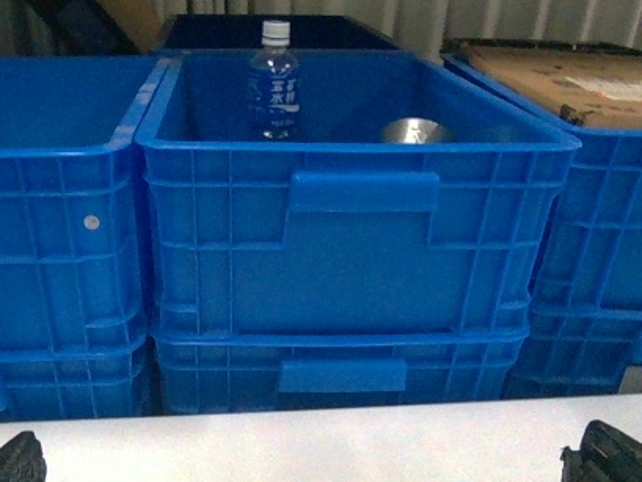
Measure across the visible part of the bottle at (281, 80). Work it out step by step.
Physical size: about 5.7 cm
Endpoints: (248, 80), (299, 80)
Size in the image = 299 - 248 = 51 px
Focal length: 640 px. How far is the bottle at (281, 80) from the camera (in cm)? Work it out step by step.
Distance = focal length * physical size / size in the image = 640 * 5.7 / 51 = 71.5 cm
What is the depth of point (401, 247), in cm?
47.5
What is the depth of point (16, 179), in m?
0.408
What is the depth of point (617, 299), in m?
0.550
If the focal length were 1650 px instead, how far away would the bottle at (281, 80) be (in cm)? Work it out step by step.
Distance = focal length * physical size / size in the image = 1650 * 5.7 / 51 = 184.4 cm
